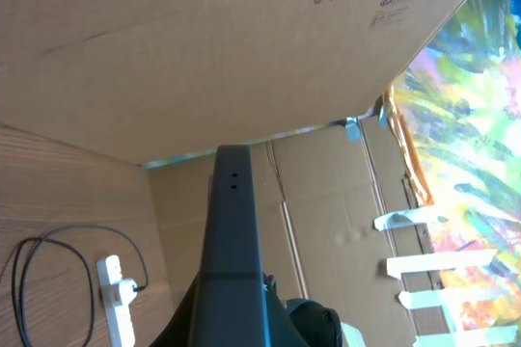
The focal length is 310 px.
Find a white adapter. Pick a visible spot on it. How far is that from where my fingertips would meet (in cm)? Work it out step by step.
Where the fingertips would meet: pixel (233, 284), depth ≈ 9.5 cm
White adapter: pixel (119, 294), depth ≈ 65.0 cm
Forward = object depth - fingertip depth = 65.0 - 9.5 = 55.5 cm
Right of the fingertips ≈ -24.5 cm
Down from the fingertips ≈ 21.7 cm
Total distance = √(forward² + right² + down²) = √(55.5² + (-24.5)² + 21.7²) = 64.4 cm
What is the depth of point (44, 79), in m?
0.416
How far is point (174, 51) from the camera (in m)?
0.424
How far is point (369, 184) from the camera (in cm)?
101.3
